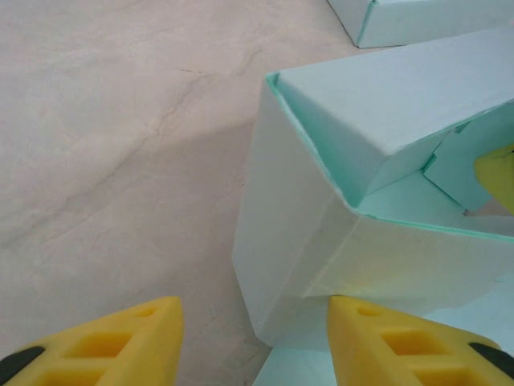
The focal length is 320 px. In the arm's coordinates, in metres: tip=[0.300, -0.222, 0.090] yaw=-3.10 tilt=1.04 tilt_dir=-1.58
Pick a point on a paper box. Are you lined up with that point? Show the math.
Paper box: at (321, 161)
Going straight down, the gripper lands at: (241, 347)
Error right in the image: about 0.011 m
Error up in the image: about 0.023 m
Image right, in the arm's axes = (cos(yaw), sin(yaw)) = (cos(-3.10), sin(-3.10)) = (-0.999, -0.042)
Image up, in the arm's axes = (-sin(yaw), cos(yaw)) = (0.042, -0.999)
Move = error right * image right + error up * image up = 0.011 * (-0.999, -0.042) + 0.023 * (0.042, -0.999) = (-0.010, -0.023) m
New position = tip + move = (0.300, -0.222) + (-0.010, -0.023) = (0.290, -0.245) m
Length of the move = sqrt((-0.010)^2 + (-0.023)^2) = 0.025 m
Lined up (within 0.02 m)? 0.025 >= 0.02, so no
